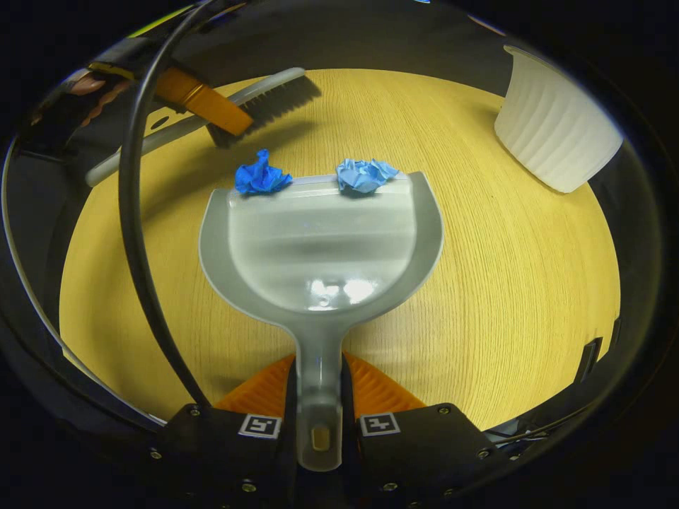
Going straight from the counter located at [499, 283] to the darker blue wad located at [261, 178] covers two hundred thirty-nine millimetres.
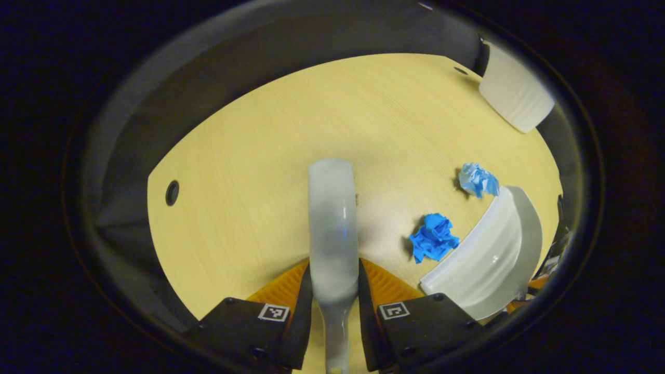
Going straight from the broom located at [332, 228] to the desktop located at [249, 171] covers one hundred fifty-eight millimetres.
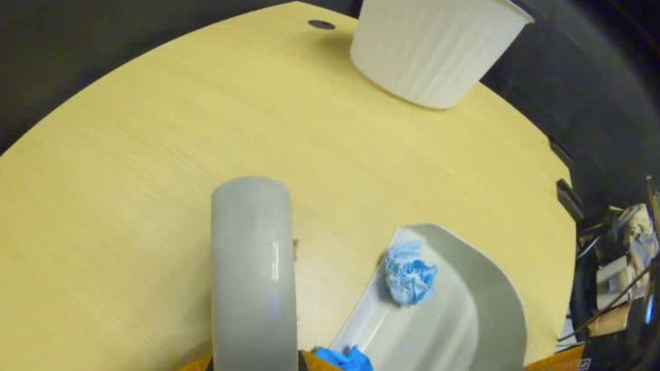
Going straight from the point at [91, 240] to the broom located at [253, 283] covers one hundred eighty-nine millimetres.
